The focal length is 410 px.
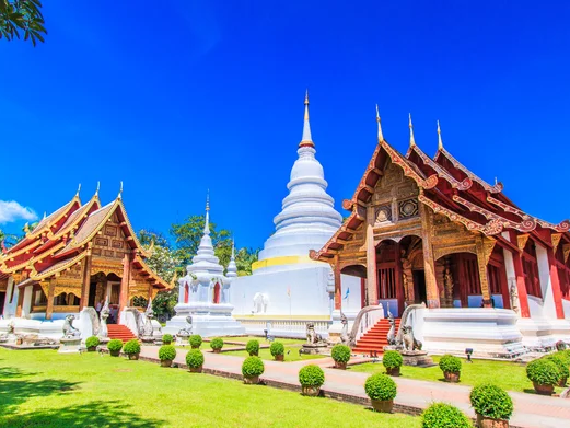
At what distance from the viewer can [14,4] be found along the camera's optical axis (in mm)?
4109

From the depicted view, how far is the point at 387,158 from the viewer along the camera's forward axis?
16963 mm

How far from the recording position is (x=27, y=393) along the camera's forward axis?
25.0 feet

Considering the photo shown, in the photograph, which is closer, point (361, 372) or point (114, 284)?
point (361, 372)

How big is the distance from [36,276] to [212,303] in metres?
10.8

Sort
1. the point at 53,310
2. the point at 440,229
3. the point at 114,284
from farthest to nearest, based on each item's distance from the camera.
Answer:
the point at 114,284
the point at 53,310
the point at 440,229

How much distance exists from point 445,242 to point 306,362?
21.5ft

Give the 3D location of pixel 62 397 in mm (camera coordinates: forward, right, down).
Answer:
(7261, -3979, 3291)

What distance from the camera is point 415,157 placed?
18043 mm

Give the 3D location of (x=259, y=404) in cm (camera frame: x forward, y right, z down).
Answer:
(709, -44, 328)

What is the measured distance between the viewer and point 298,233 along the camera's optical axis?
103ft

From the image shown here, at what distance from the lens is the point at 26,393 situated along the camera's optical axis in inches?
300

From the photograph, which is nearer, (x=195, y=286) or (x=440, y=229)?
(x=440, y=229)

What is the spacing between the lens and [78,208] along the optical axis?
24576mm

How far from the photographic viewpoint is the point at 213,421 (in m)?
5.87

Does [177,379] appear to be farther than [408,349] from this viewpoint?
No

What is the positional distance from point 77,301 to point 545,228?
21415mm

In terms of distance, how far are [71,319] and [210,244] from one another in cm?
1344

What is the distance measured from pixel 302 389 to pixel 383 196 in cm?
1059

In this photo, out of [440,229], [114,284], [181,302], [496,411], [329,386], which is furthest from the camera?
[181,302]

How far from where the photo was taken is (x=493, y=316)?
13182mm

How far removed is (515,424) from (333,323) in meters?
11.7

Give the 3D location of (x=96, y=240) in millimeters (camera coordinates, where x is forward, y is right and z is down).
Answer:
(20350, -9425, 1313)
